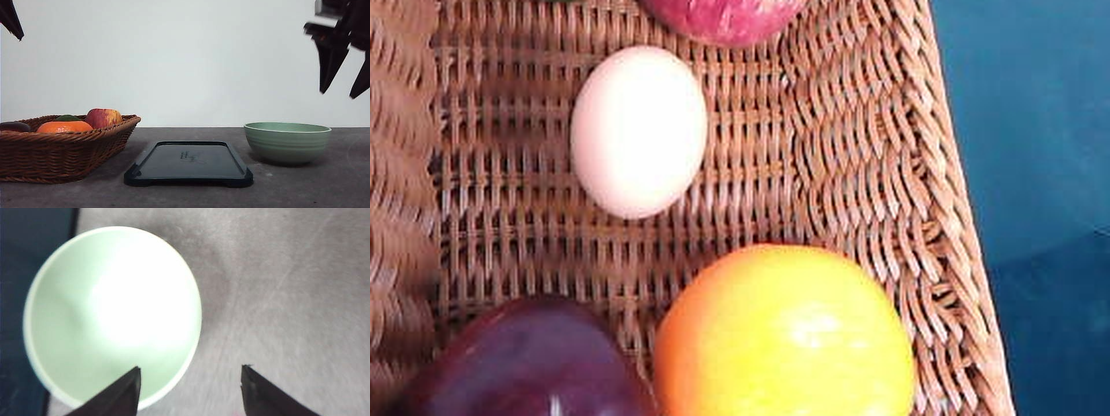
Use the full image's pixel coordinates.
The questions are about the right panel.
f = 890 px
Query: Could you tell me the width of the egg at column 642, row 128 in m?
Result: 0.043
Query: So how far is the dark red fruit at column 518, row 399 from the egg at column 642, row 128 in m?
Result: 0.096
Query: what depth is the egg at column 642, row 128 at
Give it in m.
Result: 0.276
